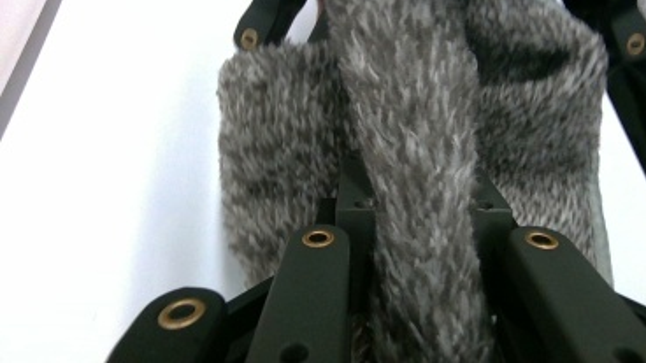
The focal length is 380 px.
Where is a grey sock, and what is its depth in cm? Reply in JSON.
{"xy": [422, 170], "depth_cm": 7.4}
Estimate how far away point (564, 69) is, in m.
0.095
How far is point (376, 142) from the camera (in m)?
0.078
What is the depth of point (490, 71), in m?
0.097
